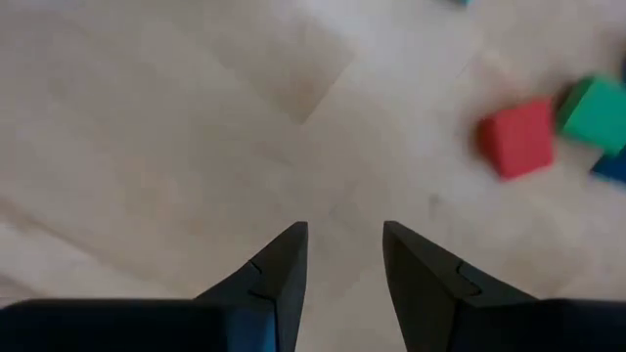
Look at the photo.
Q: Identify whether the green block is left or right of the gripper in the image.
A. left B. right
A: B. right
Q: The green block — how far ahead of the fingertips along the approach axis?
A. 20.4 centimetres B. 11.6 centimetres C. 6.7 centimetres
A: C. 6.7 centimetres
